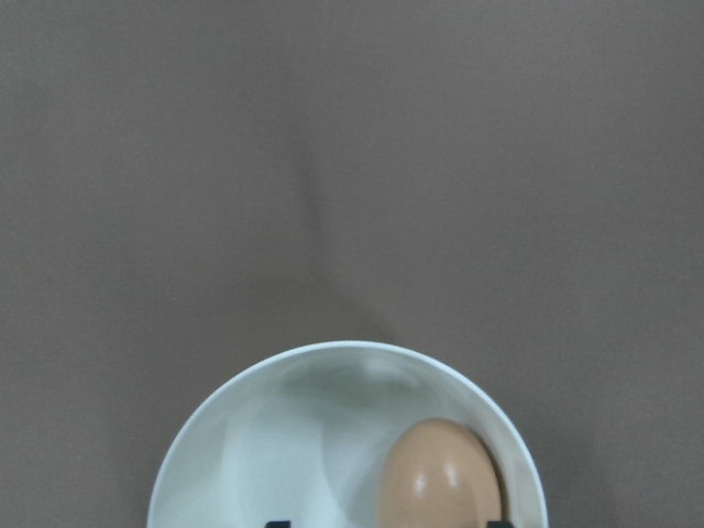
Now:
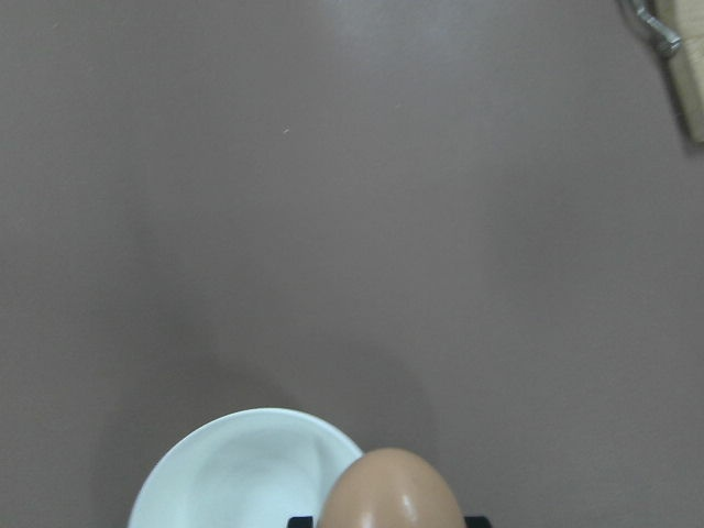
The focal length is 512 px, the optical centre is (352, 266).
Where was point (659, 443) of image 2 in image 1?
out of view
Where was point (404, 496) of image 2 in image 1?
moved
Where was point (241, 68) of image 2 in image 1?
out of view
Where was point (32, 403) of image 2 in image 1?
[121, 277]
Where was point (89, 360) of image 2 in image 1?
[196, 218]
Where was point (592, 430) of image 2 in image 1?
out of view
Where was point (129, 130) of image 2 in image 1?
out of view
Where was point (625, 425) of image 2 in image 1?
out of view
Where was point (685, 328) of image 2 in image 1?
out of view
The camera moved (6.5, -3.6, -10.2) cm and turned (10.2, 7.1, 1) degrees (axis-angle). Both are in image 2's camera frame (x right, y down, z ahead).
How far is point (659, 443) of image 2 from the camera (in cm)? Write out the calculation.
Match in image 1: out of view, so can't triangulate
Depth by eye ≈ 33.2 cm
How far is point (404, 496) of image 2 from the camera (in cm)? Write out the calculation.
Match in image 1: it moved, so can't triangulate
Depth by eye ≈ 14.7 cm
